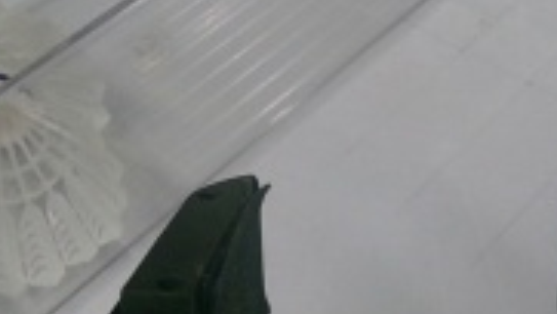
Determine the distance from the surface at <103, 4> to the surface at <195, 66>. 2.7 inches
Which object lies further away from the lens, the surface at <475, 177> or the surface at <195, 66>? The surface at <195, 66>
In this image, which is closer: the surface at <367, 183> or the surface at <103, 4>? The surface at <367, 183>
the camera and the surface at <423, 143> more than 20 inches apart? No
